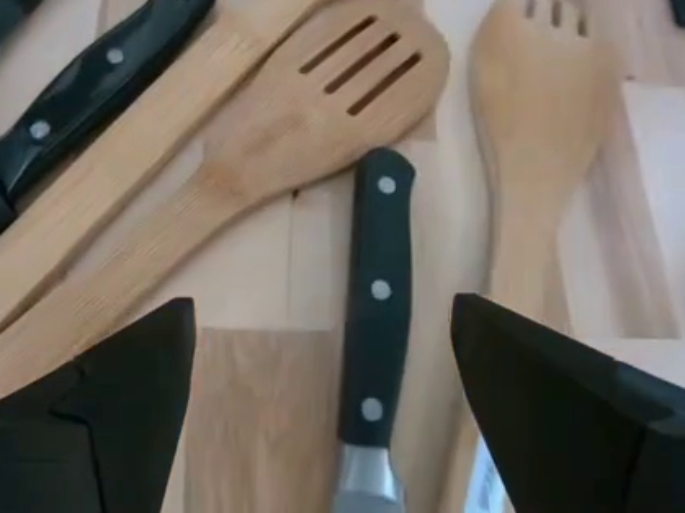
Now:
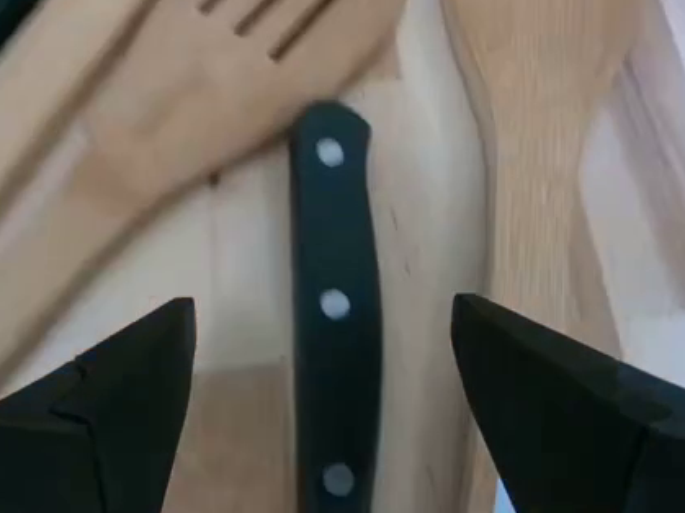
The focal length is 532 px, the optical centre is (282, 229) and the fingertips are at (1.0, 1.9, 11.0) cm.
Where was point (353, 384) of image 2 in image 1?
[388, 348]
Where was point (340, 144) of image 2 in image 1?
[393, 180]
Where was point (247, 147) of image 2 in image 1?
[324, 174]
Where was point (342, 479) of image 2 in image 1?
[374, 410]
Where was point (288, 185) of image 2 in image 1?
[352, 203]
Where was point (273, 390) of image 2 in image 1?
[325, 349]
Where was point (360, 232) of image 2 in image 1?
[401, 244]
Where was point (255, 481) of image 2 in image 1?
[305, 415]
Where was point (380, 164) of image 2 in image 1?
[417, 198]
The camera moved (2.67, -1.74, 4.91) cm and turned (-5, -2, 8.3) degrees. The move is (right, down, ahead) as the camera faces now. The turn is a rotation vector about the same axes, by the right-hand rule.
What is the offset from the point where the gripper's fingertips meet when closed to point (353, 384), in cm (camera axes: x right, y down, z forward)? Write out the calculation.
In image 1: (388, 348)
Lens distortion: small
Without the rotation = (388, 348) rotated by (5, 2, -8.3) degrees = (418, 283)
Shift in y = 283 − 384 = -101 px
Pixels from centre = 283 − 229 = 54 px
Depth = (focal length × move down − pixels from centre × move ahead) ÷ shift = (532 × (-1.74) − 54 × 4.91) ÷ (-101) = (-925.68 − 265.14) ÷ (-101) = -1190.82 ÷ (-101) = 11.8 cm
Right of the camera = (x − centre x) × depth ÷ focal length = (353 − 282) × 11.8 ÷ 532 = 1.6 cm
Down from the camera = (y − centre y) × depth ÷ focal length = (384 − 229) × 11.8 ÷ 532 = 3.4 cm
From the fingertips = (right, down, depth) − fingertips = (1.6, 3.4, 11.8) − (1.0, 1.9, 11.0) = (0.6, 1.5, 0.8) cm
Is that point where the fingertips would close? maybe
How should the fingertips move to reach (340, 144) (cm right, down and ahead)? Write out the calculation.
In image 1: (393, 180)
Lens distortion: small
Without the rotation = (393, 180) rotated by (5, 2, -8.3) degrees = (402, 115)
Shift in x = 402 − 340 = 62 px
Pixels from centre = 402 − 282 = 120 px
Depth = (focal length × move right − pixels from centre × move ahead) ÷ shift = (532 × 2.67 − 120 × 4.91) ÷ 62 = (1420.44 − 589.2) ÷ 62 = 831.24 ÷ 62 = 13.4 cm
Right of the camera = (x − centre x) × depth ÷ focal length = (340 − 282) × 13.4 ÷ 532 = 1.5 cm
Down from the camera = (y − centre y) × depth ÷ focal length = (144 − 229) × 13.4 ÷ 532 = -2.1 cm
From the fingertips = (right, down, depth) − fingertips = (1.5, -2.1, 13.4) − (1.0, 1.9, 11.0) = (0.5, -4.0, 2.4) cm
Is that point where the fingertips would close? no
